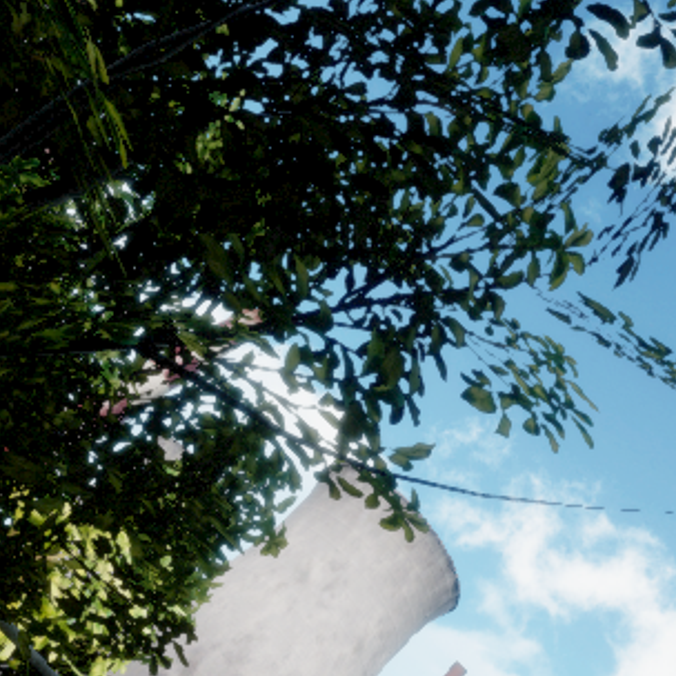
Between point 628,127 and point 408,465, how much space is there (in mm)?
2240

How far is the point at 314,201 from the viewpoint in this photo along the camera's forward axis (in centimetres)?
730

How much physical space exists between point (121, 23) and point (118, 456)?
2.70m

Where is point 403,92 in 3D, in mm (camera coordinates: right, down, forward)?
(353, -1237, 3609)

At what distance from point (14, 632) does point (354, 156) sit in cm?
560

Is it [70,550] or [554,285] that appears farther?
[70,550]

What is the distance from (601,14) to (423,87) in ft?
3.07

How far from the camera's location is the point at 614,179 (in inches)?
151

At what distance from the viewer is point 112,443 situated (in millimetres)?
6108

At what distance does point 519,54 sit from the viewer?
301 cm

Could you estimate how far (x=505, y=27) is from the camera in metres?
2.93

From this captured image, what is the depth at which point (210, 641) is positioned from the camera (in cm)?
7268

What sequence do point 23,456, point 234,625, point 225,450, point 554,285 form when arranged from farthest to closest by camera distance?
1. point 234,625
2. point 225,450
3. point 23,456
4. point 554,285

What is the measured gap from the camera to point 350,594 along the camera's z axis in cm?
7920

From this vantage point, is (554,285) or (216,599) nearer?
(554,285)

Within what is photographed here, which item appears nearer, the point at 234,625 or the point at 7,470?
the point at 7,470

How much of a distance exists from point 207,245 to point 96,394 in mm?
2533

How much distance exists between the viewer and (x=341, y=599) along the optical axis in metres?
78.6

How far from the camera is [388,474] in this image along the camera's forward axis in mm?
3784

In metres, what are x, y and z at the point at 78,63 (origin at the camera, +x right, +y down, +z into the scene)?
(-0.67, -0.73, 2.03)

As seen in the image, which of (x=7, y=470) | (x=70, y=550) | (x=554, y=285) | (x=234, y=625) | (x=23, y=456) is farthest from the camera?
(x=234, y=625)

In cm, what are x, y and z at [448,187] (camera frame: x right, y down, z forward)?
(65, -85, 402)

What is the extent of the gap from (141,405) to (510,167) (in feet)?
18.4
